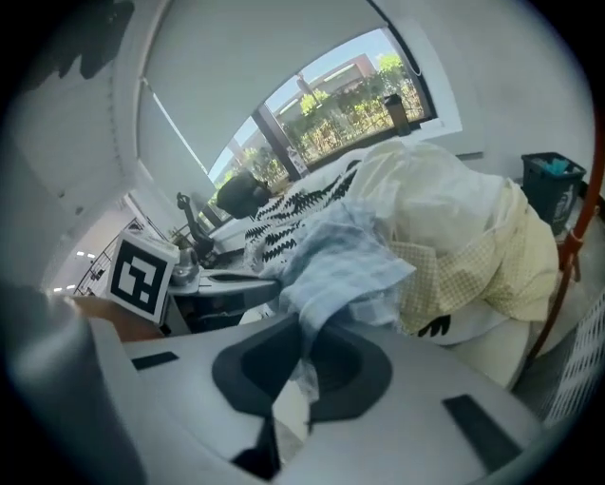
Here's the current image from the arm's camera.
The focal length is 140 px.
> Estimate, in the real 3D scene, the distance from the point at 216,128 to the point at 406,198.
About 1.317 metres.
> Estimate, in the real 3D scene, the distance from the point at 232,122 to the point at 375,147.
About 1.009 metres.
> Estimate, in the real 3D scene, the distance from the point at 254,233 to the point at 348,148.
About 0.718 metres.
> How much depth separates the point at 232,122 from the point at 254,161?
About 0.340 metres.
